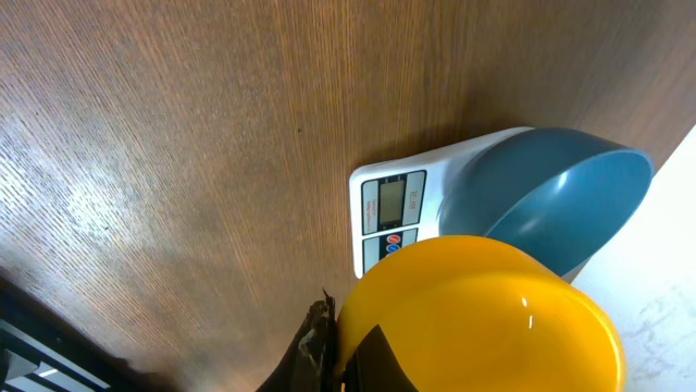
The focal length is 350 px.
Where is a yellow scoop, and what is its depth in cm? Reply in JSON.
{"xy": [492, 328], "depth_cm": 10.5}
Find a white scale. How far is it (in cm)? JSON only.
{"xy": [399, 188], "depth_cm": 29.6}
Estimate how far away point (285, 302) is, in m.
0.39
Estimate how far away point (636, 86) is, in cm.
35.5
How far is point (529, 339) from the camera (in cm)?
10.4
